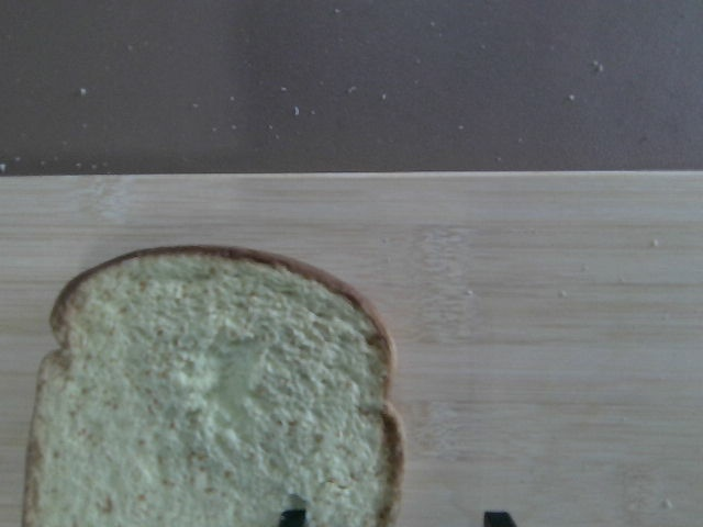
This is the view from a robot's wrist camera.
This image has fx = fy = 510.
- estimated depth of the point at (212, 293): 0.146 metres
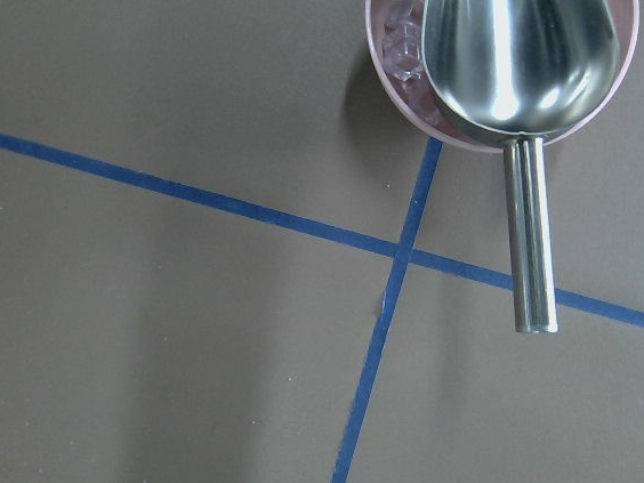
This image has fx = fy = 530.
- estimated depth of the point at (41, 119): 0.361 metres
